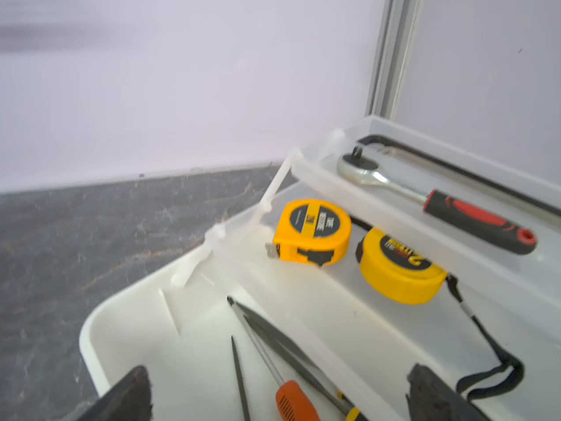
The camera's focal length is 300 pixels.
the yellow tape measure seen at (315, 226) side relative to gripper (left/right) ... right
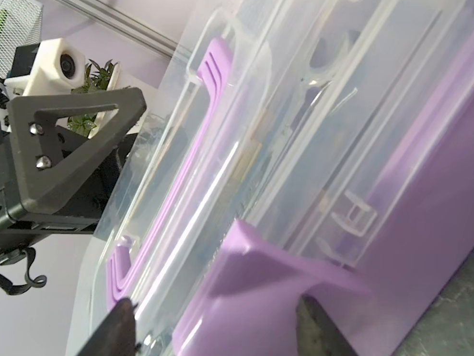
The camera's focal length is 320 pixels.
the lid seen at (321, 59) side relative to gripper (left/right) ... right
